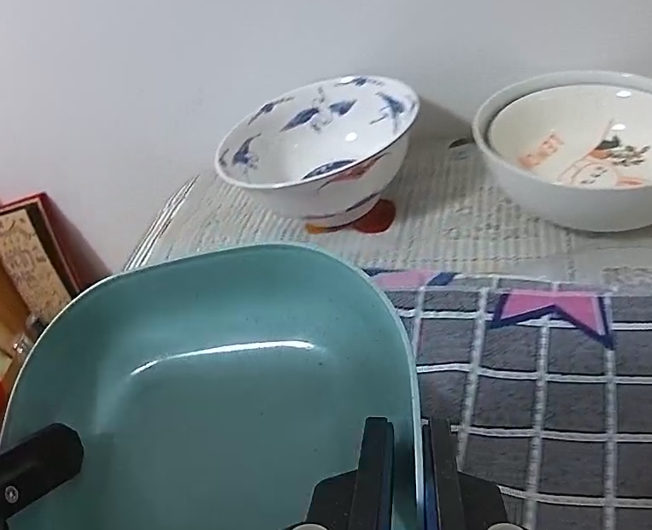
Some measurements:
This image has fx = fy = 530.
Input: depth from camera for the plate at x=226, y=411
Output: The depth is 158 millimetres.
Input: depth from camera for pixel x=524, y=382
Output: The depth is 291 millimetres.
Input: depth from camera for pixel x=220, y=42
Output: The depth is 517 millimetres.
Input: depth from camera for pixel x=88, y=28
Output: The depth is 536 millimetres.
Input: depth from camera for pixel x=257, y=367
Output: The depth is 164 millimetres.
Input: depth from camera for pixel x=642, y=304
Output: The depth is 296 millimetres.
